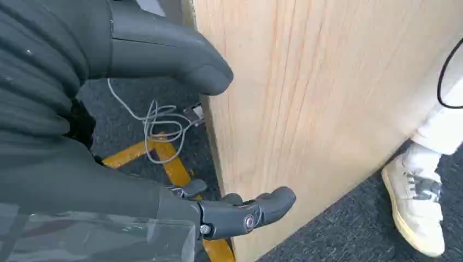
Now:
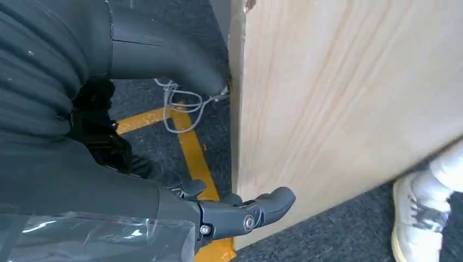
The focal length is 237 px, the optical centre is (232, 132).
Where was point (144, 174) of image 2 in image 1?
hidden
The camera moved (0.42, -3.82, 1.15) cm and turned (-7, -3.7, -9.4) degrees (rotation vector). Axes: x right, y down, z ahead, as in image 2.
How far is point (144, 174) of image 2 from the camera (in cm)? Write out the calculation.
In image 1: hidden, so can't triangulate
Estimated depth ~ 44.7 cm
